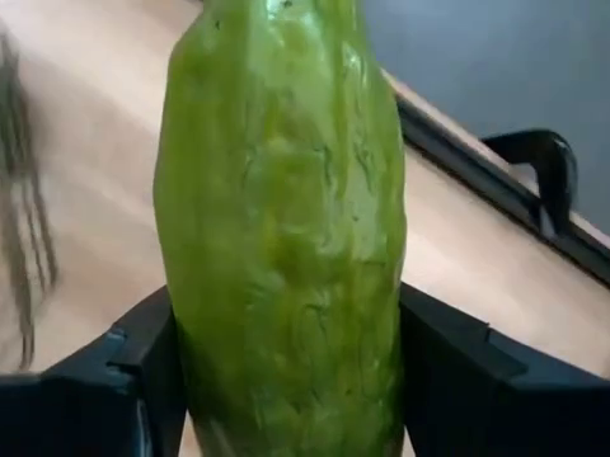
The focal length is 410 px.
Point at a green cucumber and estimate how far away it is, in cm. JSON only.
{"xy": [281, 229], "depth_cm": 6.7}
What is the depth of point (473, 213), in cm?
33.2
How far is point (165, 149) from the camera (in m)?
0.077
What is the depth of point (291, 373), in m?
0.070
